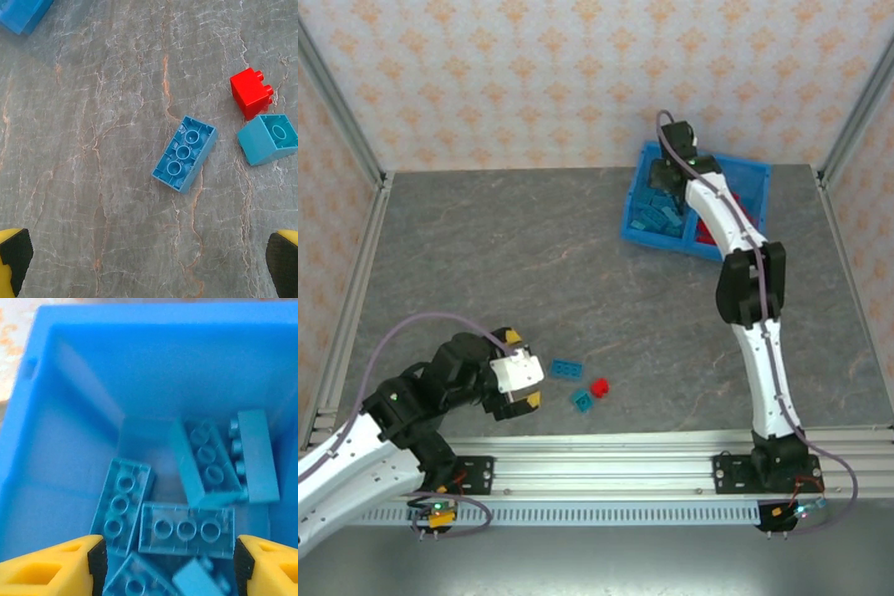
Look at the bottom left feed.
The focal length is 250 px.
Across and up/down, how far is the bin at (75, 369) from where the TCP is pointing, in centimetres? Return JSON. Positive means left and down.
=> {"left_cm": 5.3, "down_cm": -5.2}
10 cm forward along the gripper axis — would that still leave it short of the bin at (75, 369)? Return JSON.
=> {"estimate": false}
